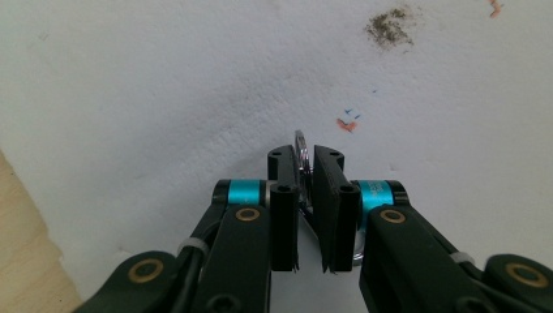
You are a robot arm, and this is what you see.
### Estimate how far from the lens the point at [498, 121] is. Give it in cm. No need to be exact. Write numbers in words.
Thirteen centimetres.

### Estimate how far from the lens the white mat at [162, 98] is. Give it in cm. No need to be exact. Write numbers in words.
Thirteen centimetres.

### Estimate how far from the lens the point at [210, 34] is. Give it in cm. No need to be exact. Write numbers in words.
Thirteen centimetres.

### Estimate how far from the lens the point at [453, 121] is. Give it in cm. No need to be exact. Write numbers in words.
Thirteen centimetres.

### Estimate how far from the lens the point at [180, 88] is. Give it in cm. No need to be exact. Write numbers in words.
Thirteen centimetres.

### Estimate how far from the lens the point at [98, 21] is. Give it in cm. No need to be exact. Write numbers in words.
Thirteen centimetres.

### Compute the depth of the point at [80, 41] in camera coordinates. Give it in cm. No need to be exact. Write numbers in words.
Thirteen centimetres.

